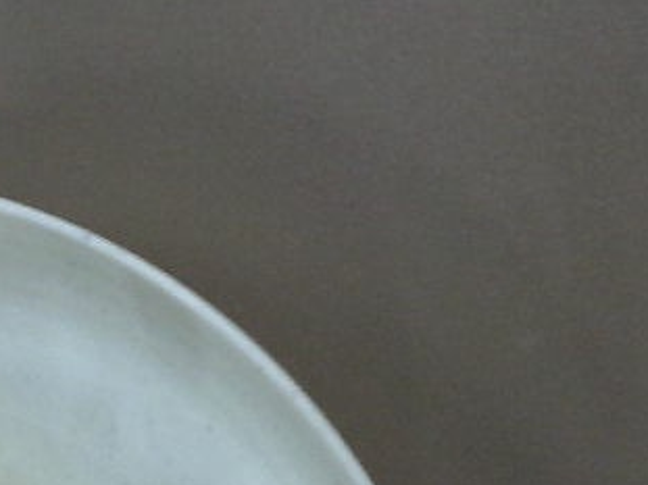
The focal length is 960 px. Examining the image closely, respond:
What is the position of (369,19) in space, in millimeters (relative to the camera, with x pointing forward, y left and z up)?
(167, -8, 39)

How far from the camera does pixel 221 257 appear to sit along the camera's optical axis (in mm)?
175

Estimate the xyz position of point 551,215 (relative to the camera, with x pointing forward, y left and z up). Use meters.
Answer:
(0.166, -0.039, 0.005)

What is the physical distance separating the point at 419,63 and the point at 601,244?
4.4 cm

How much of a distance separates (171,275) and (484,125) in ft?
0.205

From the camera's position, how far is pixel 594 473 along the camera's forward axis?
0.557 ft

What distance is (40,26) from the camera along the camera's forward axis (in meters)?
0.176

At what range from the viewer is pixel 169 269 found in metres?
0.177

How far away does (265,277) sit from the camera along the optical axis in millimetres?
175

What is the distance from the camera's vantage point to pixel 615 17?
0.161 metres

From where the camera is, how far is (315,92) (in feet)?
0.557

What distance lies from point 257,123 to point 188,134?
13 millimetres

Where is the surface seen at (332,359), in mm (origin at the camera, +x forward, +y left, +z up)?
(174, -2, -21)

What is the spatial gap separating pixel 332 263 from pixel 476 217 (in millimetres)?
27

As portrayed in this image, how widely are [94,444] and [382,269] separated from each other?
2.35 inches

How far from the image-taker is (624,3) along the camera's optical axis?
6.32 inches

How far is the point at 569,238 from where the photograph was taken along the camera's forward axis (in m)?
0.166

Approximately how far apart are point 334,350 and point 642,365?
0.176 ft
